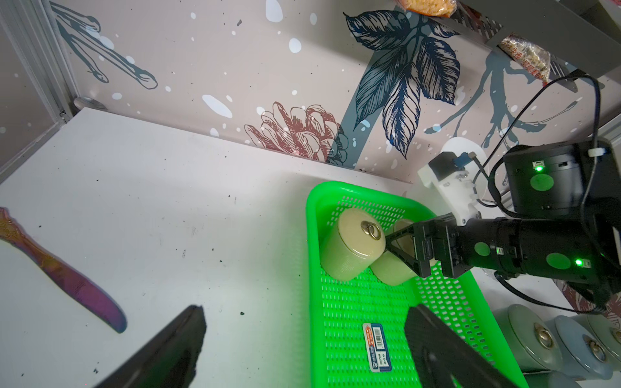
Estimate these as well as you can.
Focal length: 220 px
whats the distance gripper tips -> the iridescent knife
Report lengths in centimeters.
31.3 cm.
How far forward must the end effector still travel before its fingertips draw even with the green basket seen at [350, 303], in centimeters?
16.0 cm.
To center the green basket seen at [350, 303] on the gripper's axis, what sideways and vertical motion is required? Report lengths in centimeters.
Right: 6.7 cm / down: 20.7 cm.
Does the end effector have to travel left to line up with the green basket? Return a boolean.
False
